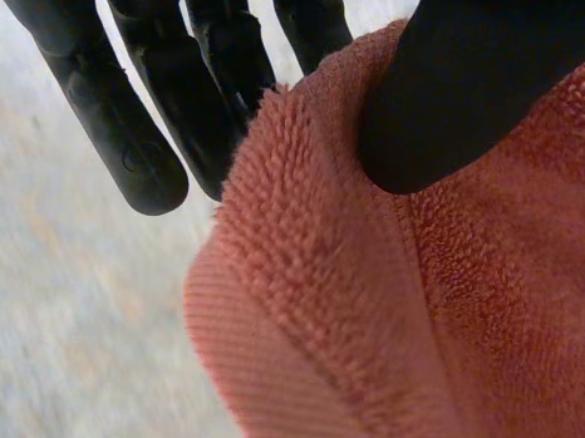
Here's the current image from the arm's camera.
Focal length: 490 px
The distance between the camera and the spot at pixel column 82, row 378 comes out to 0.639 meters.
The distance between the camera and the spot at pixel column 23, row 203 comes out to 0.678 meters.
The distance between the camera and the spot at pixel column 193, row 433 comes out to 0.635 meters.
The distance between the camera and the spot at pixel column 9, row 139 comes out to 0.695 meters.
